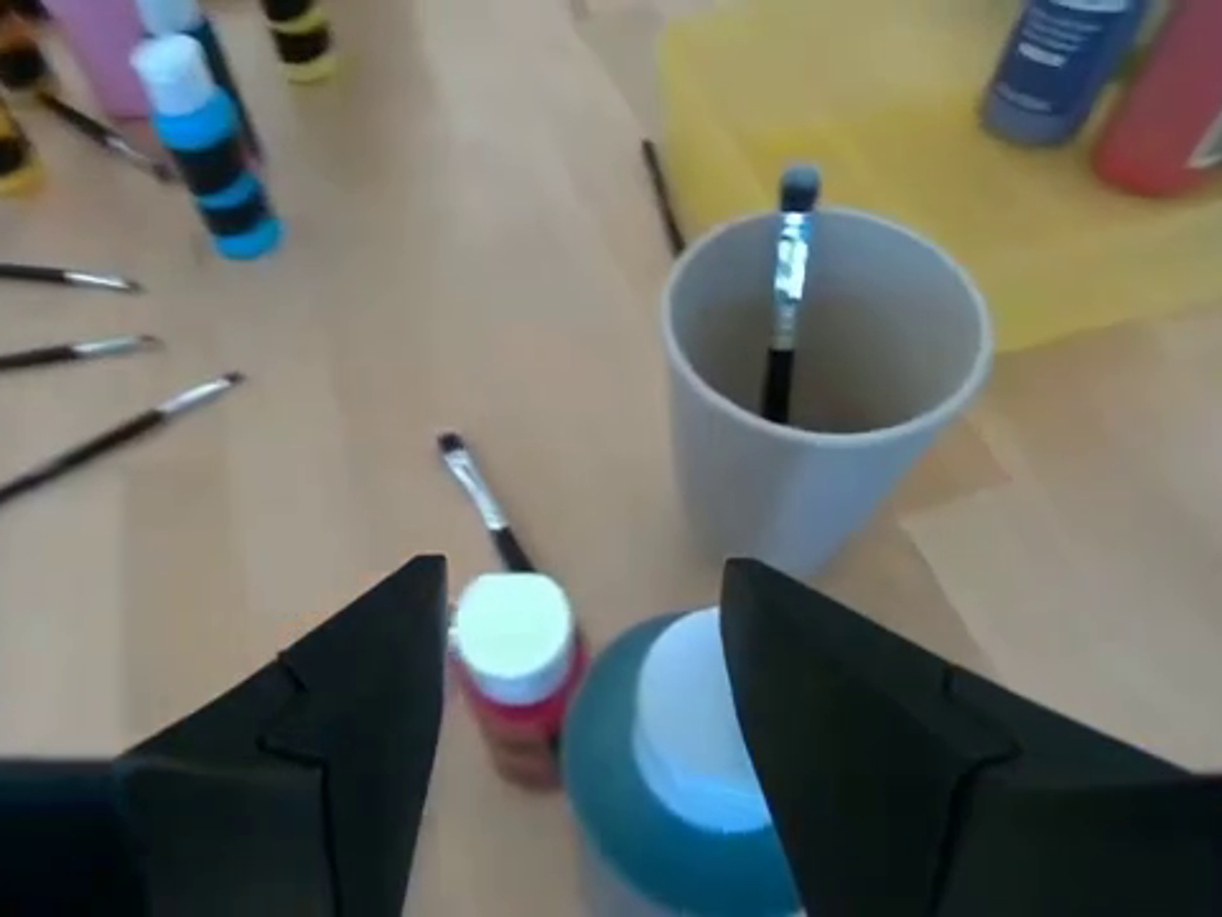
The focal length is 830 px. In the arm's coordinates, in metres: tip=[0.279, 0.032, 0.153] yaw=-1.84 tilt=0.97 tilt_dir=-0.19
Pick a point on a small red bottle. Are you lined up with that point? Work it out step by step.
Small red bottle: at (518, 668)
Going straight down, the gripper lands at: (611, 835)
Offset right in the image ≈ -0.018 m
Offset up in the image ≈ 0.017 m
Image right, in the arm's axes = (cos(yaw), sin(yaw)) = (cos(-1.84), sin(-1.84)) = (-0.266, -0.964)
Image up, in the arm's axes = (-sin(yaw), cos(yaw)) = (0.964, -0.266)
Move = offset right × image right + offset up × image up = -0.018 × (-0.266, -0.964) + 0.017 × (0.964, -0.266) = (0.021, 0.013) m
New position = tip + move = (0.279, 0.032) + (0.021, 0.013) = (0.300, 0.045) m
Distance to move = √(0.021² + 0.013²) = 0.025 m
Lined up (within 0.02 m)? 0.025 ≥ 0.02, so no
